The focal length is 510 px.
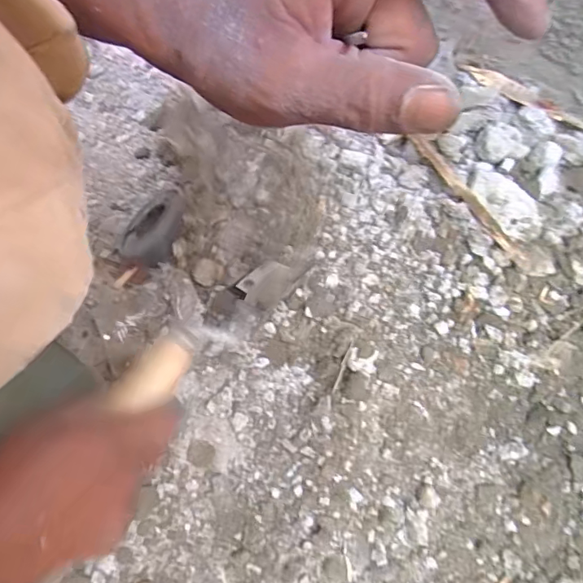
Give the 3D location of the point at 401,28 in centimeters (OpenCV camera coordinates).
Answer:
(4.0, -9.5, 18.2)

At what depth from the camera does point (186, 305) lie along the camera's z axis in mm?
466

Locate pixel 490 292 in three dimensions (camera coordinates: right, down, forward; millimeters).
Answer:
(198, 1, 505)

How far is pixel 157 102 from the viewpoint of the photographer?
2.013 ft

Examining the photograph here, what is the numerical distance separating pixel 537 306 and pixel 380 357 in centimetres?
16.8

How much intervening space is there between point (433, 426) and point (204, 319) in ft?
0.775

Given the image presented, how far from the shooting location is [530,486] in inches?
17.16

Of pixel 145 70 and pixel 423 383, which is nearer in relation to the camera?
pixel 423 383

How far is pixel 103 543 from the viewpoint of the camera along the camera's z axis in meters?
0.287

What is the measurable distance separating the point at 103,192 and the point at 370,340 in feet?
1.085

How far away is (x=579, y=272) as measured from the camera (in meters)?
0.498

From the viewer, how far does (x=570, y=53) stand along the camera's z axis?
0.525 m

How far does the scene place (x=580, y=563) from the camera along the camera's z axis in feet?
1.366

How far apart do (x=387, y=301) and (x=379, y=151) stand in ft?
0.574

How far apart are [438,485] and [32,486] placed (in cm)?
32.5

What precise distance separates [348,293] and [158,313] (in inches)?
7.27

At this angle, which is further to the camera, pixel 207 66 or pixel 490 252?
pixel 490 252

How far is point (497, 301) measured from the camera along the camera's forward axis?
504 mm

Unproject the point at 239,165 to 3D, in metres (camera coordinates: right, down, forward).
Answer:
(-0.056, -0.137, 0.552)

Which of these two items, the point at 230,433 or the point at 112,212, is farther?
the point at 112,212

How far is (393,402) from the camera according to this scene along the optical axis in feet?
1.535

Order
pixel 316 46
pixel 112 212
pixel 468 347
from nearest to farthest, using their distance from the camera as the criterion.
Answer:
pixel 316 46 → pixel 468 347 → pixel 112 212

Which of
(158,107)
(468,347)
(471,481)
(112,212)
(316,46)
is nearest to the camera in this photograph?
(316,46)
